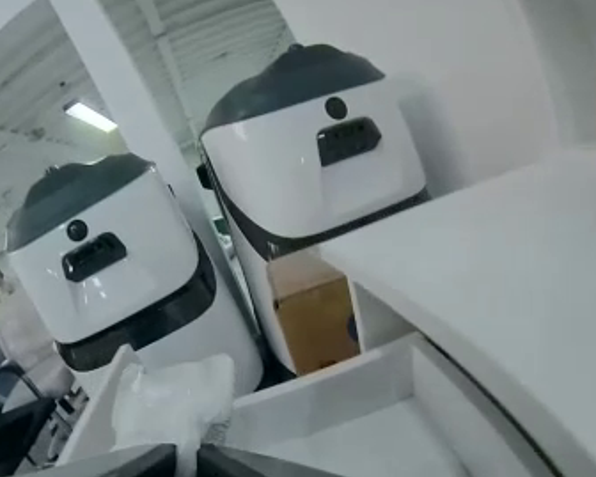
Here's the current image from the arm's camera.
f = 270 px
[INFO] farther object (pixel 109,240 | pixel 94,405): pixel 109,240
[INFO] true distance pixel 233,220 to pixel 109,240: 36.8 centimeters
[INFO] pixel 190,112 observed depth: 500.0 centimeters
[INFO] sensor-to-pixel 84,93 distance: 240.2 centimeters
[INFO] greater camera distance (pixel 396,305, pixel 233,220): pixel 233,220
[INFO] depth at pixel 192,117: 526.0 centimeters
